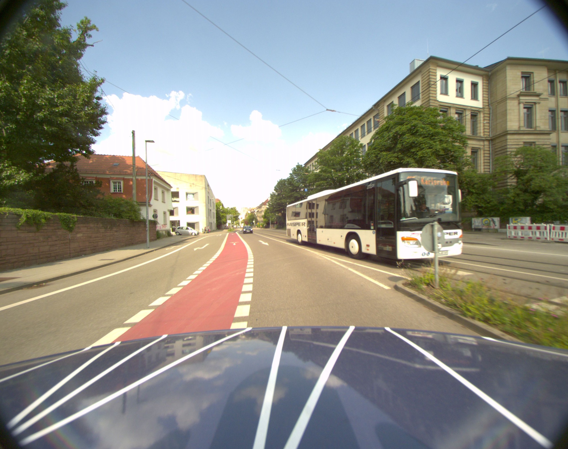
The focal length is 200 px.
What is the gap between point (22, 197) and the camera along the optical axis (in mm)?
10198

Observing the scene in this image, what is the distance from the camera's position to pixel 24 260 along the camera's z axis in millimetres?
8722

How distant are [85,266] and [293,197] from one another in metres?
36.6

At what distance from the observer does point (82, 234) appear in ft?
39.4

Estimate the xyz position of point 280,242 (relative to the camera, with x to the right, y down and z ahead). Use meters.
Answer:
(-0.38, 1.39, 17.27)

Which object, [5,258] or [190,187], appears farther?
[190,187]

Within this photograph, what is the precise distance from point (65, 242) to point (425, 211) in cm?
1738

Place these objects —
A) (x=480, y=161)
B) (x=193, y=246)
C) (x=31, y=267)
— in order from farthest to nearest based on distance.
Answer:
1. (x=480, y=161)
2. (x=193, y=246)
3. (x=31, y=267)

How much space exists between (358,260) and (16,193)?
17243 millimetres

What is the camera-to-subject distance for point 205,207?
46.8 meters

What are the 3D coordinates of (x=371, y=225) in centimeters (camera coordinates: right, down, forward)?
(300, -5, 689)

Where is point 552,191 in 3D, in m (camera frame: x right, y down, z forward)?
(21.46, -2.85, 16.02)

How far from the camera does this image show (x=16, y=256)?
332 inches

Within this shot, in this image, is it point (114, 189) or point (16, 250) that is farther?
point (114, 189)

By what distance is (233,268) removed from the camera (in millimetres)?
8058

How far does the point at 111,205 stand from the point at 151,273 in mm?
13652

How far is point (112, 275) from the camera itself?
8.10 metres

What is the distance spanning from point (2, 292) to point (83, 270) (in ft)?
8.93

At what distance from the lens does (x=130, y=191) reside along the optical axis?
23.5 meters

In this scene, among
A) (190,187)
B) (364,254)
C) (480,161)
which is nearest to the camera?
(364,254)

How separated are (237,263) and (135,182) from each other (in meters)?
19.2

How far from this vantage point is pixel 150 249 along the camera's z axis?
15703 millimetres

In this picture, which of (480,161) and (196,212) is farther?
(196,212)
